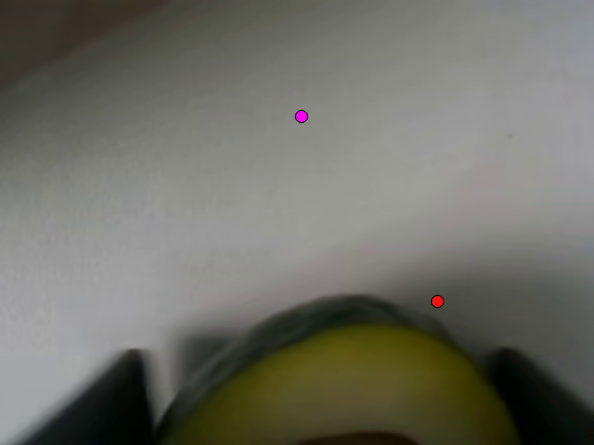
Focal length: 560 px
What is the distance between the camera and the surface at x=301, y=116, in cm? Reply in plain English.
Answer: Somewhere near 13.0 centimeters.
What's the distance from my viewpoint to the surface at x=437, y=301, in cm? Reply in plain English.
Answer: It's 13.7 centimeters away.
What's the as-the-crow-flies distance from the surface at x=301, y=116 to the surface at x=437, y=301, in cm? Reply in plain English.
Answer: Looks like 5.5 centimeters.
